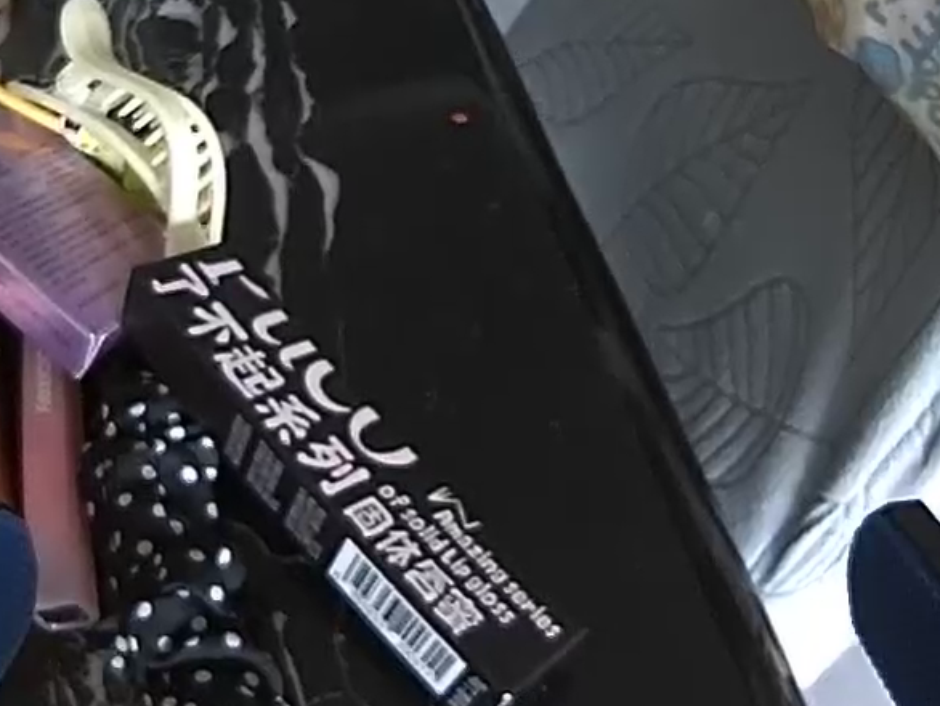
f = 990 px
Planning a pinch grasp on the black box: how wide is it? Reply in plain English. roughly 2.9 cm
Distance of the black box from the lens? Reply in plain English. Maybe 17.6 cm.
